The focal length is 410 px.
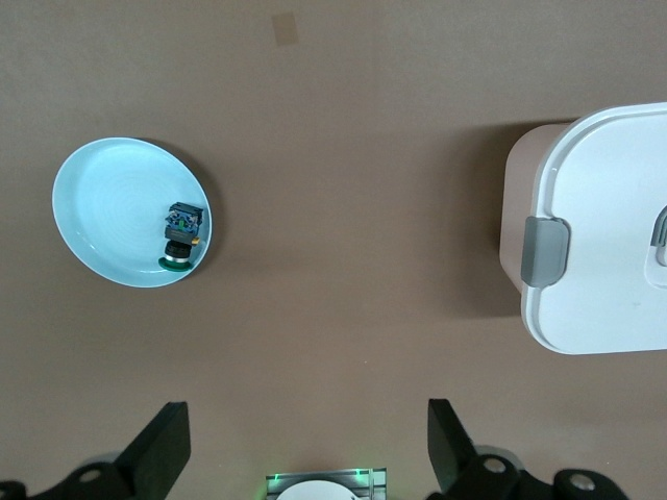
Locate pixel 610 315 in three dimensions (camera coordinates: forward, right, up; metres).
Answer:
(0.375, 0.256, -0.057)

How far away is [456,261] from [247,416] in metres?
0.386

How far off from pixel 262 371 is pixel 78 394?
0.912 feet

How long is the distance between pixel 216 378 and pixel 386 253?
0.308 m

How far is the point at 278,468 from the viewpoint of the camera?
25.77 inches

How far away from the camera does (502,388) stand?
60.0 centimetres

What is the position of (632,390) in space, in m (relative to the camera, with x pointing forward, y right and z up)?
(0.605, 0.446, -0.205)

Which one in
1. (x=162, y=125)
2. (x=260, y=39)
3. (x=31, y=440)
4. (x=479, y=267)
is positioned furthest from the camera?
(x=31, y=440)

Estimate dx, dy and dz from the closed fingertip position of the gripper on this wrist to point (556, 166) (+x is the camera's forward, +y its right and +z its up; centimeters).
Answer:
(16.1, 18.8, 13.4)

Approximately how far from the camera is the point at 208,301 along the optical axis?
0.539 m

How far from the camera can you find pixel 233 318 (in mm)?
549

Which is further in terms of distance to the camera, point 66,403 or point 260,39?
point 66,403

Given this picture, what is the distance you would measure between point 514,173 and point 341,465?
519 mm

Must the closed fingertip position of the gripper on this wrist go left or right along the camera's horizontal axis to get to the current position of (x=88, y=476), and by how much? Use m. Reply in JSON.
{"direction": "left", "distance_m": 0.052}

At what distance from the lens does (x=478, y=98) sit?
0.449m

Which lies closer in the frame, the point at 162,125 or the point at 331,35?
the point at 331,35

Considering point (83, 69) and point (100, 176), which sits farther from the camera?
point (100, 176)

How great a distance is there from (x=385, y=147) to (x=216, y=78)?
7.93 inches

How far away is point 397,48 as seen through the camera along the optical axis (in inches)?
16.91

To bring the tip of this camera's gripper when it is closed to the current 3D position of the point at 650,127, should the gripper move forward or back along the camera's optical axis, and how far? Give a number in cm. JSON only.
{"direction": "forward", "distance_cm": 14.6}

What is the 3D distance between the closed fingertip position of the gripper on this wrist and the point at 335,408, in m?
0.478

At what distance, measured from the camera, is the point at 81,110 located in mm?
448

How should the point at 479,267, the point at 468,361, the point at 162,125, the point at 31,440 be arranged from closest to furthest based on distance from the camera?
the point at 162,125
the point at 479,267
the point at 468,361
the point at 31,440

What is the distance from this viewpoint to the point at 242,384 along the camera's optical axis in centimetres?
59.1

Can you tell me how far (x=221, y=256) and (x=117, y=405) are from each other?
30.2 cm

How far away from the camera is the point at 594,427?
63.2 centimetres

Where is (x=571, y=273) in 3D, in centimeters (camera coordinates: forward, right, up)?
(35.7, 20.9, -1.7)
